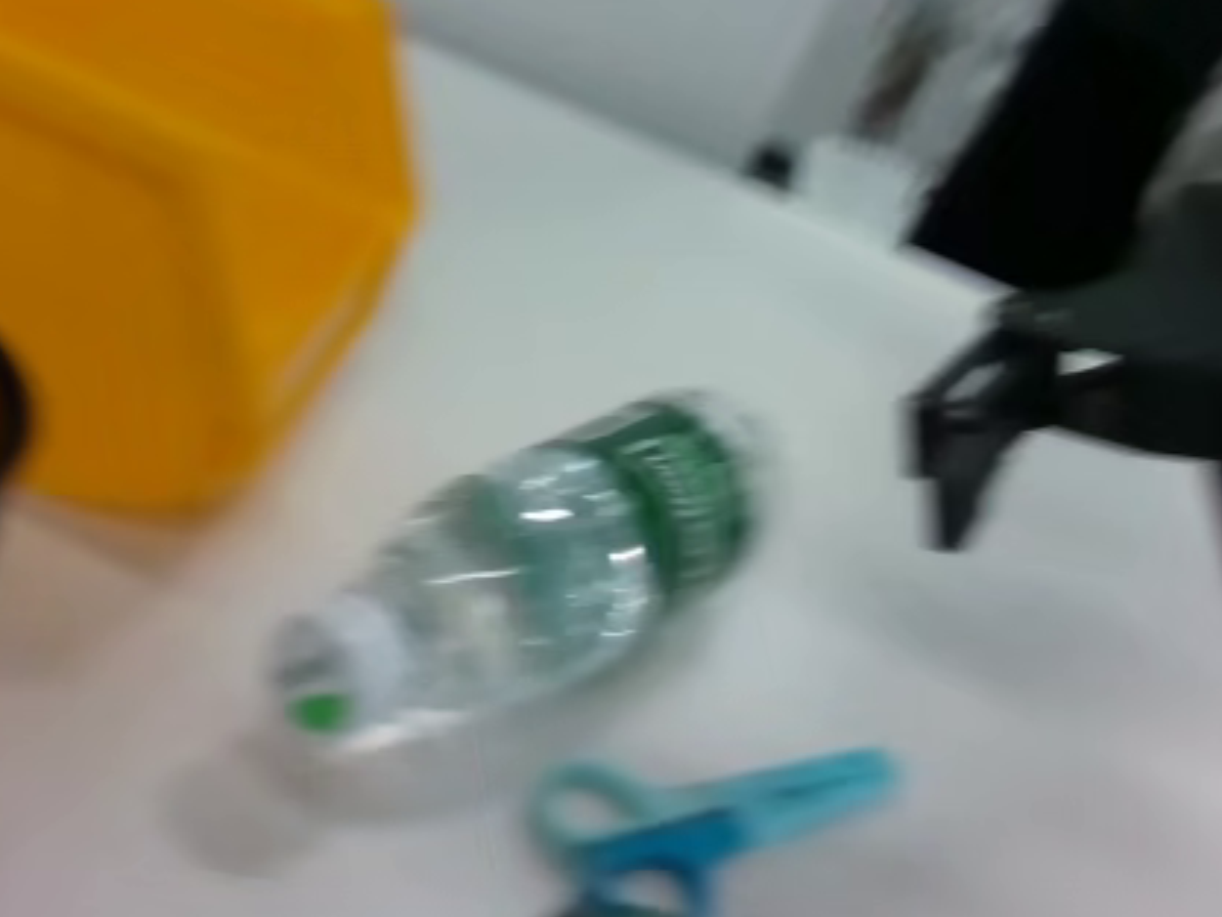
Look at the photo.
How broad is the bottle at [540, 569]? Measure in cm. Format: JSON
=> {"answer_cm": 5.6}
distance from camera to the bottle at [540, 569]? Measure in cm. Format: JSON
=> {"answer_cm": 43.6}
